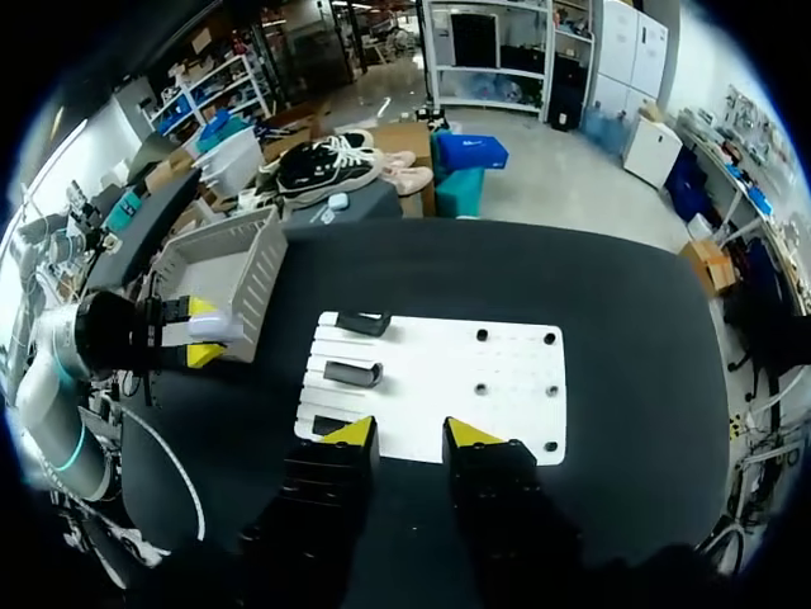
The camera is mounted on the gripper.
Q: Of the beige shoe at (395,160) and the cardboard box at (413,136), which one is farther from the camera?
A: cardboard box
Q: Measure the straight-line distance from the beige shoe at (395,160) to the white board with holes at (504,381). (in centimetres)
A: 83.9
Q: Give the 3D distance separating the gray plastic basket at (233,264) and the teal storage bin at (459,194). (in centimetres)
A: 95.7
